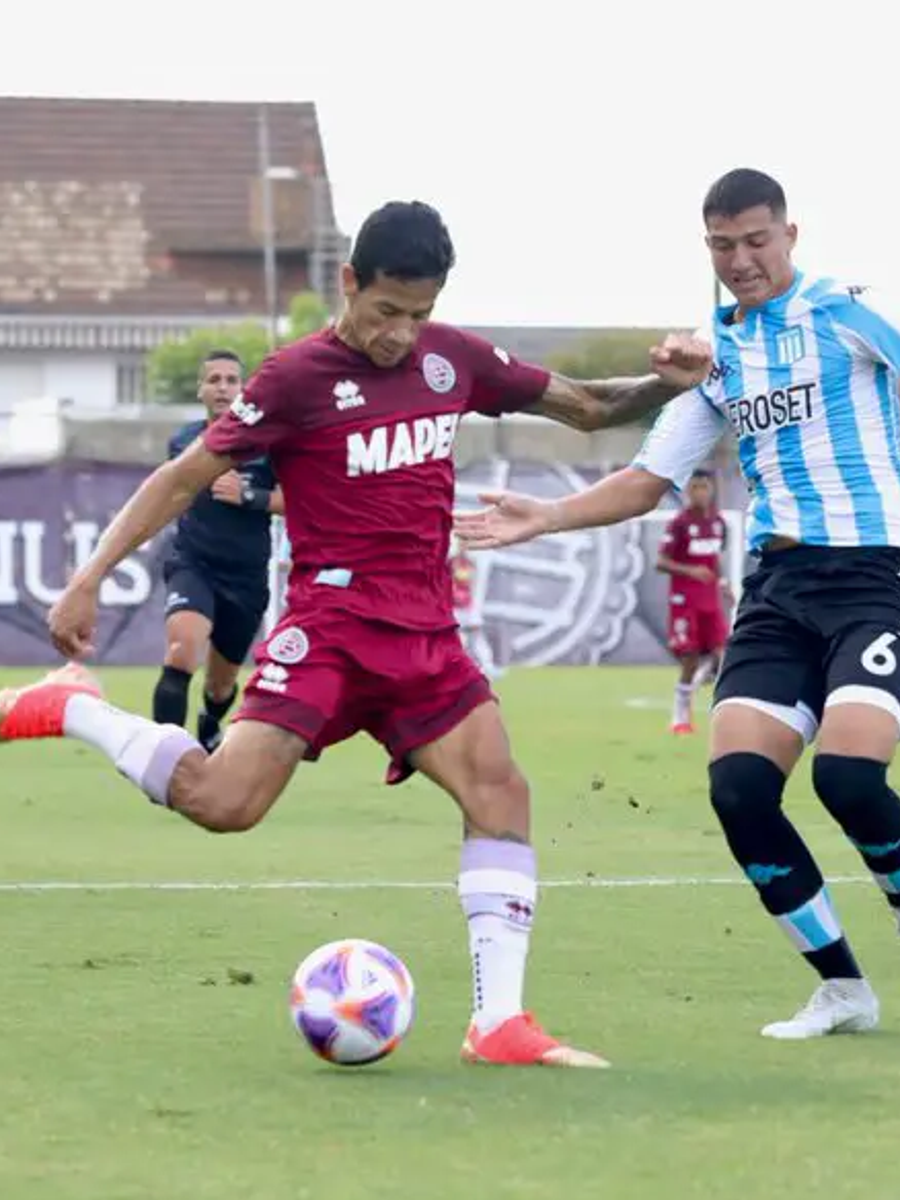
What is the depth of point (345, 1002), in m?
7.297
